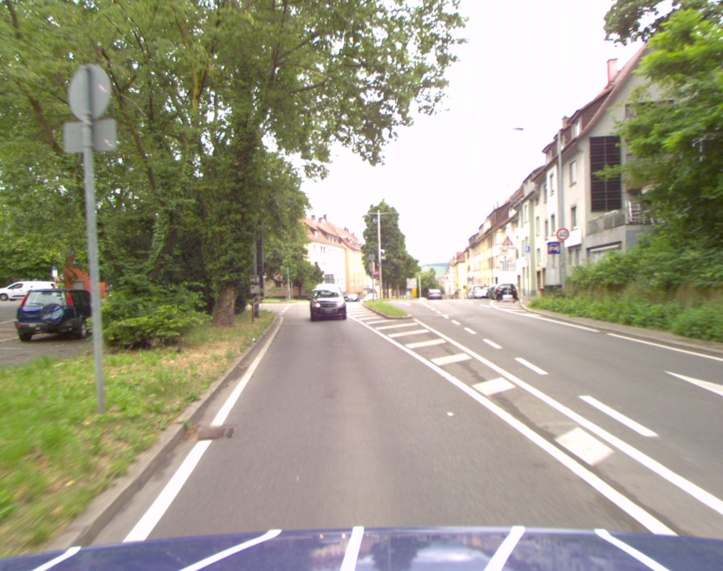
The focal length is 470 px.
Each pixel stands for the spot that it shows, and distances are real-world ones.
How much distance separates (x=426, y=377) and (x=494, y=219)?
64193 millimetres

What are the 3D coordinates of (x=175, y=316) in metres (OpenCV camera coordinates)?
(-4.09, 0.69, 10.30)

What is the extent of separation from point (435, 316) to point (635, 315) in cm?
859

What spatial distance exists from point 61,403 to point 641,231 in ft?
80.0

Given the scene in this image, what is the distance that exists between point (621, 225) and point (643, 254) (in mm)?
6983

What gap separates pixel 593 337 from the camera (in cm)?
1271

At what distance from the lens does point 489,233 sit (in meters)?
69.9

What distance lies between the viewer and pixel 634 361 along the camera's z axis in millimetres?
8946

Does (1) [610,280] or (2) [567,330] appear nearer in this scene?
(2) [567,330]

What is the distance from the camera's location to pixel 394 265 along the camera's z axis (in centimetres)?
5515

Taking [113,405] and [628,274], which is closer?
[113,405]

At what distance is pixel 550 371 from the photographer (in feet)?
27.4

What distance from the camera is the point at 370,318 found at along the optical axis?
2171 cm

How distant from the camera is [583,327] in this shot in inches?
574

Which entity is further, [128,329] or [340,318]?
[340,318]

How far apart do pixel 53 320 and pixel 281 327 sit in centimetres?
784

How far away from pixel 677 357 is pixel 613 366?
5.48 feet

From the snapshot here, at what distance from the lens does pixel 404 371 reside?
8813 mm

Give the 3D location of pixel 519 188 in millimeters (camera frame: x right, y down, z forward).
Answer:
(23280, -14277, 70207)

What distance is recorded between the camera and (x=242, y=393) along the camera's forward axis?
7.53m

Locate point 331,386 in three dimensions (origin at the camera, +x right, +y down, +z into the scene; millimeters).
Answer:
(-515, 1668, 7794)

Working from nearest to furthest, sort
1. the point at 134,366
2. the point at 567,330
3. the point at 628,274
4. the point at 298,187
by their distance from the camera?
the point at 134,366 → the point at 567,330 → the point at 628,274 → the point at 298,187

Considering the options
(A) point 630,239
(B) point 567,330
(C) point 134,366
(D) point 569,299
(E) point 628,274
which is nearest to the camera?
(C) point 134,366
